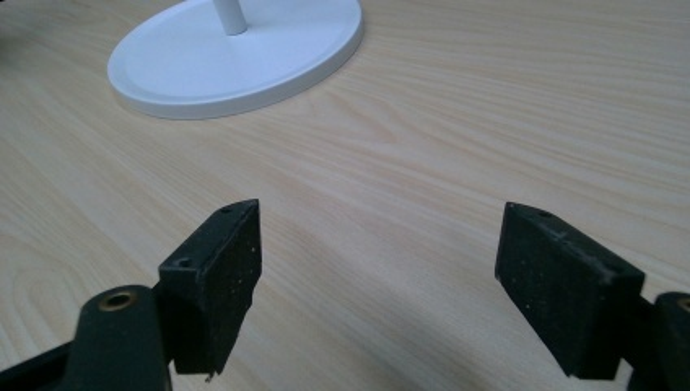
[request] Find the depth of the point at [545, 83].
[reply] about 21 cm
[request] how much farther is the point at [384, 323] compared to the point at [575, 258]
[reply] about 7 cm
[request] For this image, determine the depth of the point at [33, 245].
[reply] about 19 cm
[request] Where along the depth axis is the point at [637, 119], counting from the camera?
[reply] about 18 cm
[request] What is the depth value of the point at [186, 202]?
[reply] about 19 cm
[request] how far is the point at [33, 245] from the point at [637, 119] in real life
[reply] about 32 cm
